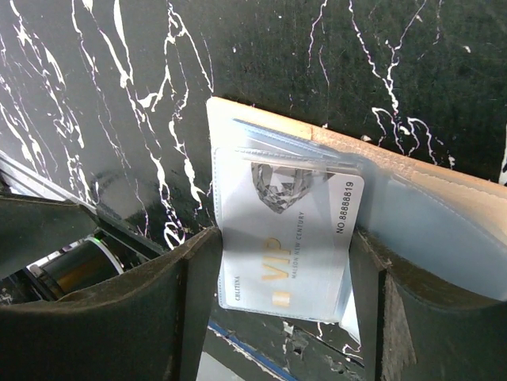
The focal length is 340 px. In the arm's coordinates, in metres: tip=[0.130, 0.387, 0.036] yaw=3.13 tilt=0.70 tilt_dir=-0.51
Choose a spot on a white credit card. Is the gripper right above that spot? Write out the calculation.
White credit card: pixel (285, 205)
Spot straight below the gripper: (283, 234)
Gap right in the picture ~ 0.004 m
Gap up in the picture ~ 0.018 m
Picture right, in the arm's axes = (cos(yaw), sin(yaw)) = (cos(3.13), sin(3.13)) = (-1.000, 0.012)
Picture up, in the arm's axes = (-sin(yaw), cos(yaw)) = (-0.012, -1.000)
Move = gap right * picture right + gap up * picture up = 0.004 * (-1.000, 0.012) + 0.018 * (-0.012, -1.000) = (-0.004, -0.018) m
New position = tip + move = (0.130, 0.387) + (-0.004, -0.018) = (0.126, 0.369) m
Length of the move = sqrt((-0.004)**2 + (-0.018)**2) = 0.018 m
Lined up (within 0.02 m)? 0.018 < 0.02, so yes
